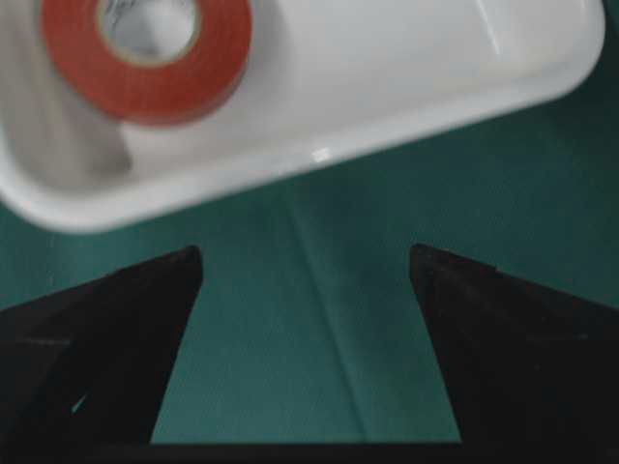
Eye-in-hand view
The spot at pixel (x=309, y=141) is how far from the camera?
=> ~208 mm.
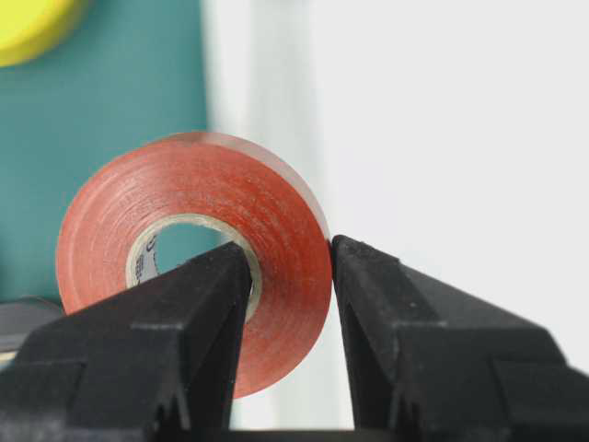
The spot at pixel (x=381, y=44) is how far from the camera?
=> ~238 mm.
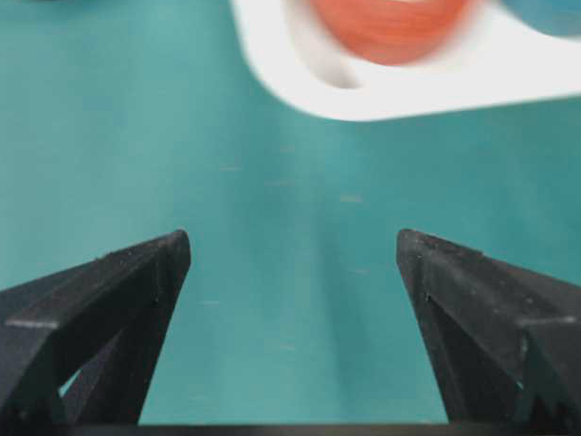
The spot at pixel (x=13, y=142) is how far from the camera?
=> ~248 mm.
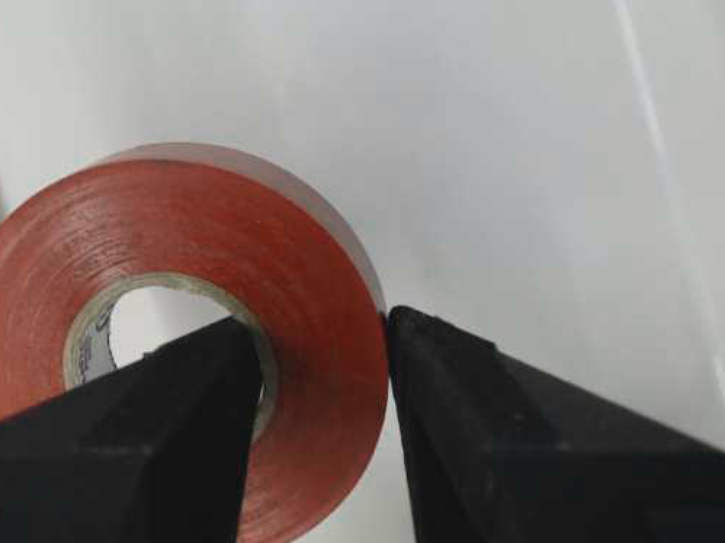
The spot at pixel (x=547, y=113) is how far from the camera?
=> ~241 mm.
